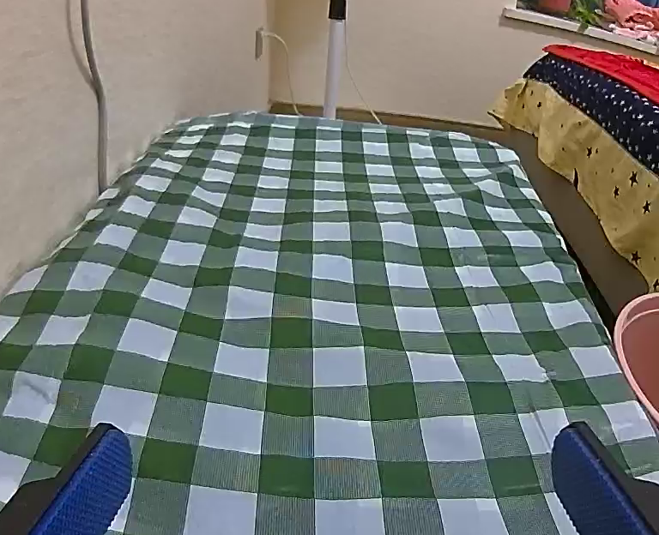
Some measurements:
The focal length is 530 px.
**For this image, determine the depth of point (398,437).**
275 mm.

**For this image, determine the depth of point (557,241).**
473 mm.

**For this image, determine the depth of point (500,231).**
482 mm.

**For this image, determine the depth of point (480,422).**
287 mm.

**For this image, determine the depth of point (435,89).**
1674 mm.

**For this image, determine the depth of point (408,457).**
265 mm.

